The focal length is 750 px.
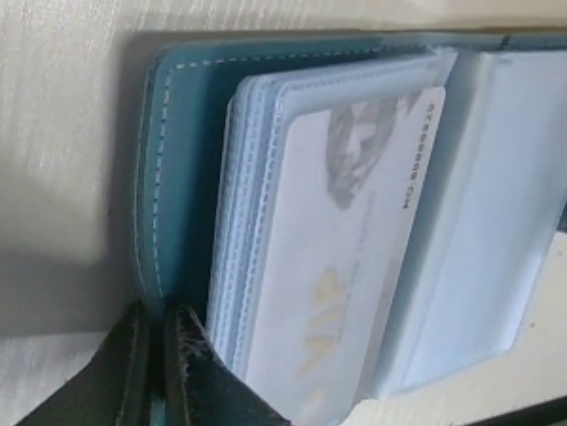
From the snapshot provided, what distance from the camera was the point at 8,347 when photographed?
0.130 metres

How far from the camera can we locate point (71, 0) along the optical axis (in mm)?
112

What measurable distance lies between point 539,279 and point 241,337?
148 millimetres

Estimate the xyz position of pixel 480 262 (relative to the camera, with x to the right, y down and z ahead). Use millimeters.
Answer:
(52, 13, 211)

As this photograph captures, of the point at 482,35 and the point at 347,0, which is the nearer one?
the point at 347,0

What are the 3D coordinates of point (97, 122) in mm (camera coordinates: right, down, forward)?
(-31, -15, 124)

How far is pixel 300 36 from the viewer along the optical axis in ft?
0.480

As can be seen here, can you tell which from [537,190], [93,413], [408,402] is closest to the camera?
[93,413]

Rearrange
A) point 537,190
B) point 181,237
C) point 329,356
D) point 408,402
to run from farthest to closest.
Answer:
point 408,402 > point 537,190 > point 329,356 > point 181,237

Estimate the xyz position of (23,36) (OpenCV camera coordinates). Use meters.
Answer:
(-0.039, -0.027, 0.109)

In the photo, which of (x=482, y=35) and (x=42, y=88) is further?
(x=482, y=35)

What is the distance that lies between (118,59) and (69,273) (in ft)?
0.131

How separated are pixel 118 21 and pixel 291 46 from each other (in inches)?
1.36

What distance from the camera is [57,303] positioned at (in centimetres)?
13.4

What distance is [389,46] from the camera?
0.519 ft

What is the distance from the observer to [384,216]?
0.548ft

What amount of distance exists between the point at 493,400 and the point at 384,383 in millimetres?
102

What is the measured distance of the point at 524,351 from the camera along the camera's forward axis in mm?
285

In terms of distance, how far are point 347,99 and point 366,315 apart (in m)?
0.060

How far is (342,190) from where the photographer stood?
0.496 feet

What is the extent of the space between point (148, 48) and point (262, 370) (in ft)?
0.237

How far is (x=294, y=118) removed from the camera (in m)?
0.132
